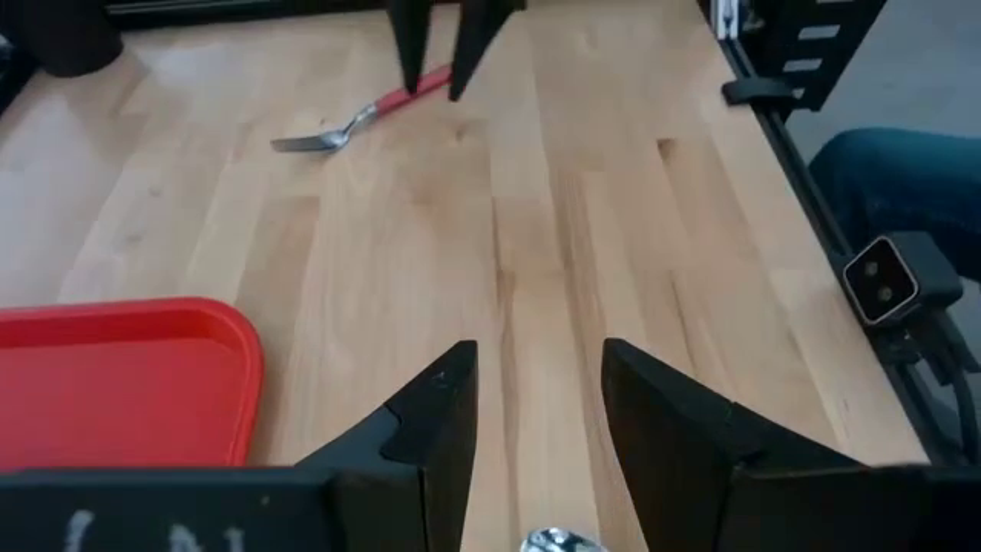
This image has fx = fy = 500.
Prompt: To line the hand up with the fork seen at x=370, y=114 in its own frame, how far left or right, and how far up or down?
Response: Left 12.4 centimeters, up 4.4 centimeters

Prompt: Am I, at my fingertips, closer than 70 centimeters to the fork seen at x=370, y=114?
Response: Yes

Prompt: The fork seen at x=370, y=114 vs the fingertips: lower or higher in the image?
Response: Higher

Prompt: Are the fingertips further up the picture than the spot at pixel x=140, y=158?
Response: No

